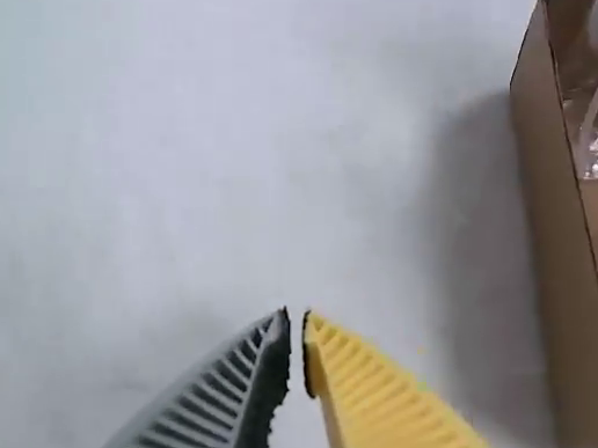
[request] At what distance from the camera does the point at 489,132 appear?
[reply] 0.215 m.
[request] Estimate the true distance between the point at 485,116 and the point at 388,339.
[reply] 0.108 m.
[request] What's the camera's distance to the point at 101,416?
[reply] 0.173 m.
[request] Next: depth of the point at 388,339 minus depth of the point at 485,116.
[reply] -0.044 m.
